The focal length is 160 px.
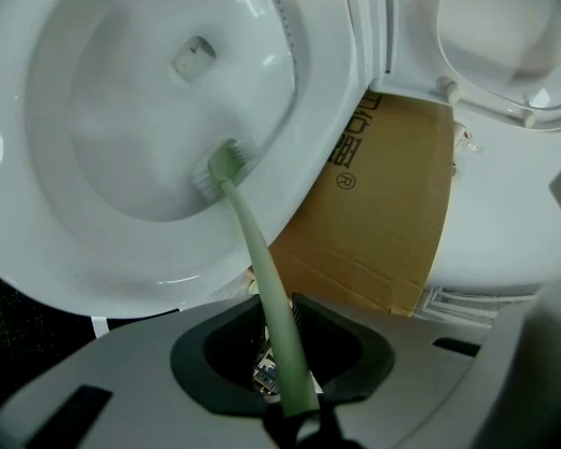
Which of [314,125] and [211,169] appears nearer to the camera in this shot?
[211,169]

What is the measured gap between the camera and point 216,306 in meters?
0.08

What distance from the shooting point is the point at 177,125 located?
0.24 m

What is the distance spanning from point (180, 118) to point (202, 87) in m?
0.09

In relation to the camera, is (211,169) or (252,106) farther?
(252,106)

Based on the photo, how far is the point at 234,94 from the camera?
0.876 ft

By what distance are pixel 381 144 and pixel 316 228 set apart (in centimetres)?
22.7

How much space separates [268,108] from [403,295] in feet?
1.40

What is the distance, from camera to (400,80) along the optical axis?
0.23 meters

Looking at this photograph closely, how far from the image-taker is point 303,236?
0.29m

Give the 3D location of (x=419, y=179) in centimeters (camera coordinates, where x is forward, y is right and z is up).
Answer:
(24.5, 26.5, 8.2)

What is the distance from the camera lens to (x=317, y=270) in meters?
0.27

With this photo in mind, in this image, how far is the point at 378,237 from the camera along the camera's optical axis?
25.0cm

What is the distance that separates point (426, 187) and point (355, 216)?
0.15 m

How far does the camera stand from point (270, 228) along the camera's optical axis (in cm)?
22.9

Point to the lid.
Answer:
(518,32)

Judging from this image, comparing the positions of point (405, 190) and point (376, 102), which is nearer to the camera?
point (405, 190)

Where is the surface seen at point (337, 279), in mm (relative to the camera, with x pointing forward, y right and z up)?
(257, 95, -93)

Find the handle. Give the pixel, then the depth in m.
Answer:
[272,312], 0.096 m
